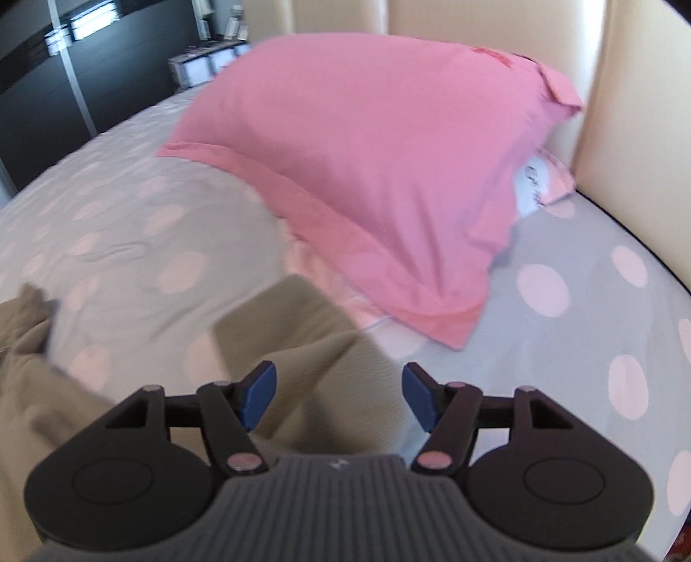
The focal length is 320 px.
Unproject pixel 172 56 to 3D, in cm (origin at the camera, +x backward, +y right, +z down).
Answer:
(-147.9, -107.7, -152.3)

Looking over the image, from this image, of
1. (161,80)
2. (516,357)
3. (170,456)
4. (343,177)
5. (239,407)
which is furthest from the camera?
(161,80)

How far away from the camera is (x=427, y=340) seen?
298 millimetres

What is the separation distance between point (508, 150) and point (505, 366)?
22.6 centimetres

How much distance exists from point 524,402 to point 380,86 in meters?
0.366

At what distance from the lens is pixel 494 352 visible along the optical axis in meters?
0.282

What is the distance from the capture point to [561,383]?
0.252 meters

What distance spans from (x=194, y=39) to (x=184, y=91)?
3.169 ft

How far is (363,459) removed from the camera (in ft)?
0.188

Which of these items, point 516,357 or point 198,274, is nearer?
point 516,357

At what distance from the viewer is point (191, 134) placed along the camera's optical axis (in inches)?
22.47

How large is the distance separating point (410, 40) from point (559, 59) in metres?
0.234

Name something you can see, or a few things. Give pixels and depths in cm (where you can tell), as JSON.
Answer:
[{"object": "cream headboard", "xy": [626, 108]}, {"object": "pink pillow", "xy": [380, 173], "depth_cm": 30.3}]

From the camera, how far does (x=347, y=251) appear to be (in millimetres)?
337

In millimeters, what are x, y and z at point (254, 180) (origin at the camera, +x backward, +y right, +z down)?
(-466, -129, -170)

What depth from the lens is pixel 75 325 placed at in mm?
345

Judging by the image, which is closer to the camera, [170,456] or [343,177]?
[170,456]

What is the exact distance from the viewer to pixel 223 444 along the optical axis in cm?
6.2
